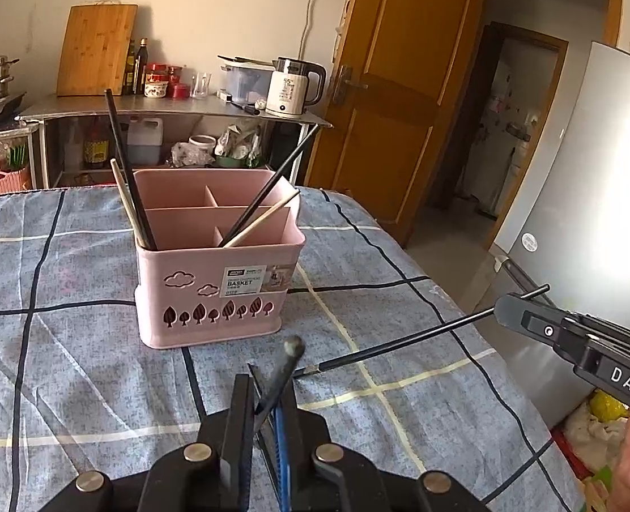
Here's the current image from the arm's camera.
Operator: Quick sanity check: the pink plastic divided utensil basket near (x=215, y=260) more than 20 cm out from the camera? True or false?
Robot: true
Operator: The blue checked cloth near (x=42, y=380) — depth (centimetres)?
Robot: 21.8 cm
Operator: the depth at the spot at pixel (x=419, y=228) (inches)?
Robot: 105.9 in
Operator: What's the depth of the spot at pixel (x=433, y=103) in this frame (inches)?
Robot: 65.2 in
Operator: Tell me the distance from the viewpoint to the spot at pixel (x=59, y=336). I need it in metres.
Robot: 0.264 m
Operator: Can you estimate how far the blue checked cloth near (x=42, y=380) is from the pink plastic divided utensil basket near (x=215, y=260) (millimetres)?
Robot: 192 mm
